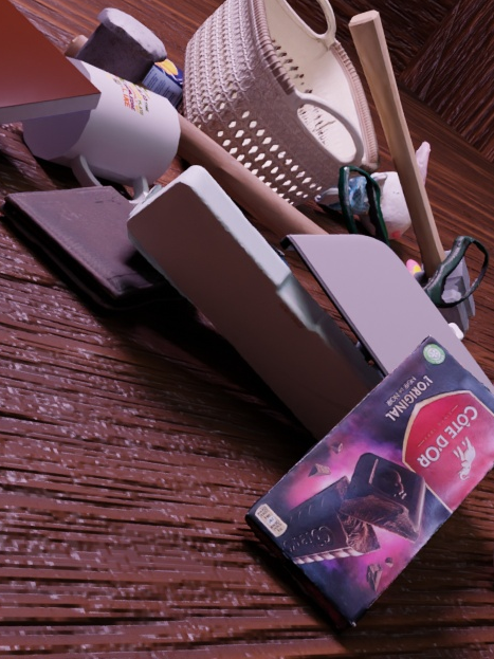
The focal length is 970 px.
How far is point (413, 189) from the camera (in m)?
0.918
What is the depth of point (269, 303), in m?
0.565
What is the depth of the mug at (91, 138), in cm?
71.6
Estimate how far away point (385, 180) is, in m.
1.103
